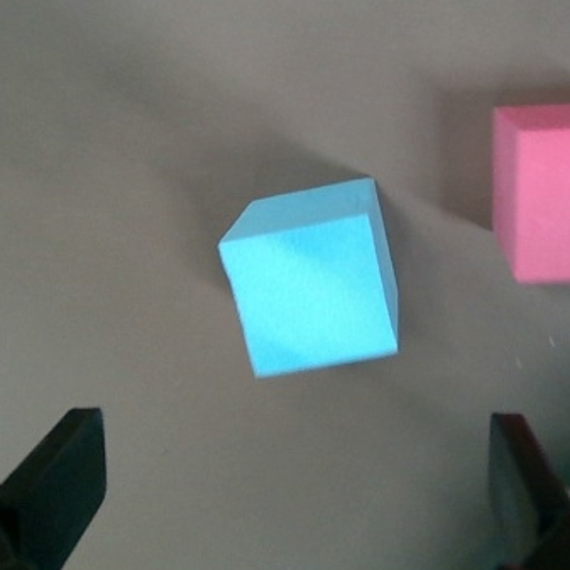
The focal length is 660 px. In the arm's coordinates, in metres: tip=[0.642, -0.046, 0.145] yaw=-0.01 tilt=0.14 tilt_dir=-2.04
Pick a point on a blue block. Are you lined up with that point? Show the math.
Blue block: pixel (312, 274)
Where the gripper would land: (329, 288)
Gap right in the picture ≈ -0.006 m
Gap up in the picture ≈ 0.006 m
Picture right, in the arm's axes = (cos(yaw), sin(yaw)) = (cos(-0.01), sin(-0.01)) = (1.000, -0.010)
Picture up, in the arm's axes = (-sin(yaw), cos(yaw)) = (0.010, 1.000)
Move = gap right × picture right + gap up × picture up = -0.006 × (1.000, -0.010) + 0.006 × (0.010, 1.000) = (-0.006, 0.006) m
Target = tip + move = (0.642, -0.046) + (-0.006, 0.006) = (0.636, -0.040) m
Distance to move = √((-0.006)² + 0.006²) = 0.008 m
Lined up (within 0.02 m)? 0.008 < 0.02, so yes
